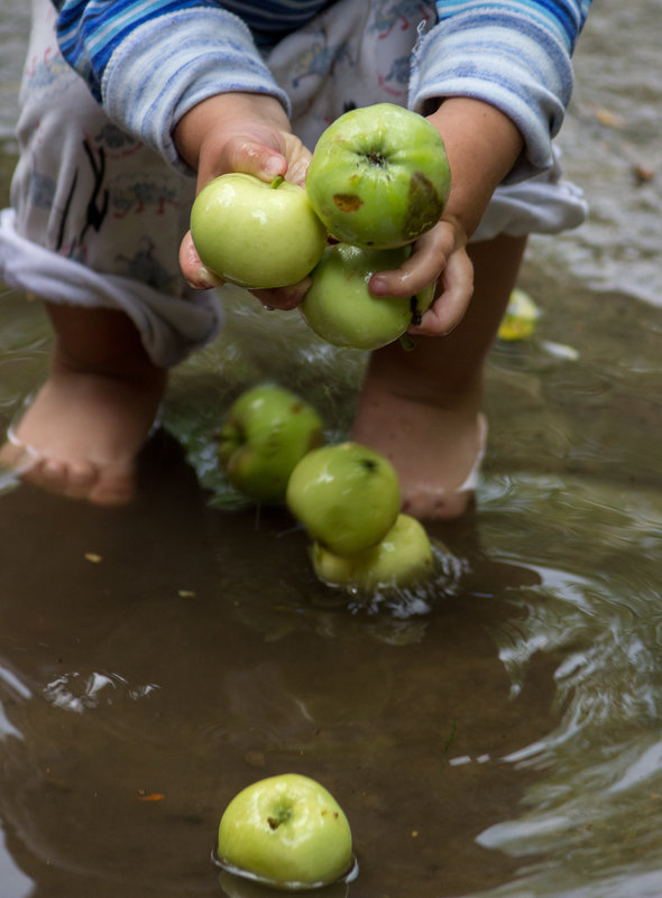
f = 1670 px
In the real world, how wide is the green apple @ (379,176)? About 0.063 m.
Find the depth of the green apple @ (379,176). The camera is 0.705 m from the green apple @ (379,176).
